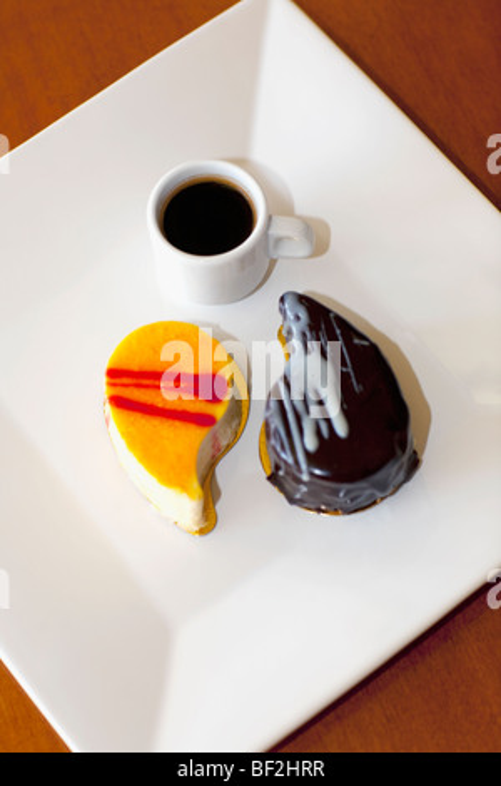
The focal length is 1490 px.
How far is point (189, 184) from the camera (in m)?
0.629
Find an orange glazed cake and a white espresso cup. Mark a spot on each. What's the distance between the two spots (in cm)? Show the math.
Orange glazed cake: at (174, 417), depth ≈ 60.6 cm
White espresso cup: at (217, 263), depth ≈ 60.6 cm
Difference across the image ≈ 6.5 cm
Depth difference = 60.6 − 60.6 = 0.0 cm
Straight-line distance = √(difference across the image² + depth difference²) = √(6.5² + 0.0²) = 6.5 cm
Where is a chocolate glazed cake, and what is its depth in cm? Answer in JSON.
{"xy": [334, 417], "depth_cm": 58.1}
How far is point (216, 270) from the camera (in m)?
0.610
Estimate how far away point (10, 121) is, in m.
0.687
